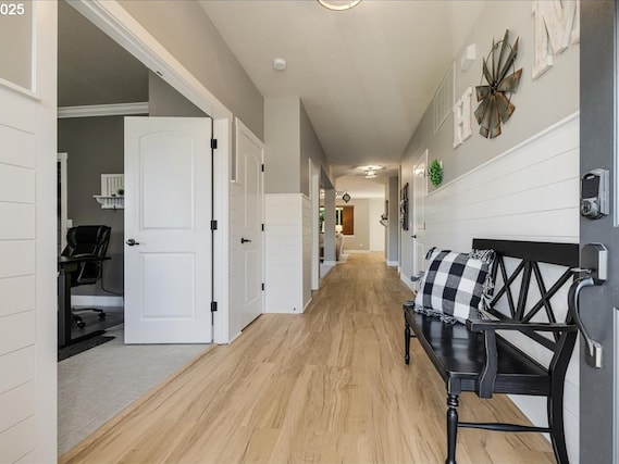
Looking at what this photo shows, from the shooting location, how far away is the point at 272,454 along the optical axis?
4.46 feet

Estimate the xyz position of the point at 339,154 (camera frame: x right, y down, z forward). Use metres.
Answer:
(0.68, -1.68, 6.87)

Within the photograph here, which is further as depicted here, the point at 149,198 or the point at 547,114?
the point at 149,198

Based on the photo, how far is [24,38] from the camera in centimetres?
107

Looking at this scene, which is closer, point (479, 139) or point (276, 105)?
point (479, 139)

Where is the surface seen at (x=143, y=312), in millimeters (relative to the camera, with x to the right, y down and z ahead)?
(-1414, 688, 2760)

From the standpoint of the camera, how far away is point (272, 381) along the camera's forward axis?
202 centimetres

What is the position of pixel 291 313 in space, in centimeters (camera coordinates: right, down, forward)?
(-21, 98, 380)

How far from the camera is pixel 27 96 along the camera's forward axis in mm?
1083

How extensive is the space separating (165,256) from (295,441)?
1894mm

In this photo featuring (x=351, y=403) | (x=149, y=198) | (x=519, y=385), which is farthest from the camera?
(x=149, y=198)

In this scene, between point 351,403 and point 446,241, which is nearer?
point 351,403

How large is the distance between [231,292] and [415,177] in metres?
3.50

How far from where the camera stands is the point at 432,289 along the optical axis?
196cm

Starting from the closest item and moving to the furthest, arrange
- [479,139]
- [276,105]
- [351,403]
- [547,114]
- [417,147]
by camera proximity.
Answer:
[547,114] < [351,403] < [479,139] < [276,105] < [417,147]

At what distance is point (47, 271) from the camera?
1165 millimetres

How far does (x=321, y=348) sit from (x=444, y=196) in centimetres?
189

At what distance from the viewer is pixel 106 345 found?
2.75 metres

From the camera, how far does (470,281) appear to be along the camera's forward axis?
1.75 m

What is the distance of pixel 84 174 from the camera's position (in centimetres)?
432

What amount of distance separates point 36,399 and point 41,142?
0.89 m

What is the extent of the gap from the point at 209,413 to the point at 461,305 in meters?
1.49

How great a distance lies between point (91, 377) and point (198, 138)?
1920 mm
